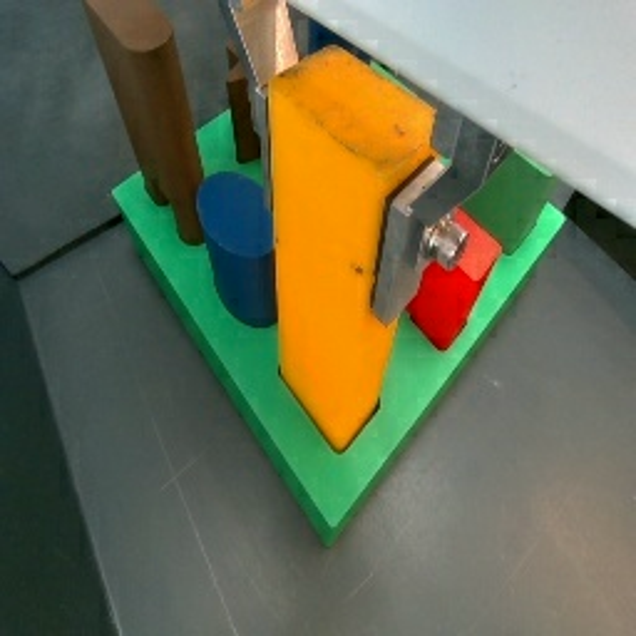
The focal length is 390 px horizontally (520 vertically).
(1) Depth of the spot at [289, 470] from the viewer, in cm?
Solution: approximately 20.6 cm
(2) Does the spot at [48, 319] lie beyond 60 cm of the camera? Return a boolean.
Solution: false
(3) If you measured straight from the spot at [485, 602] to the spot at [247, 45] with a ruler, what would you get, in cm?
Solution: approximately 24.0 cm
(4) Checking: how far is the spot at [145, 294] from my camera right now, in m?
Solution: approximately 0.301 m
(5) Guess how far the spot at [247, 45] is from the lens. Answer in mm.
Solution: approximately 121 mm
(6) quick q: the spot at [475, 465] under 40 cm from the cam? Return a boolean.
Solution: true
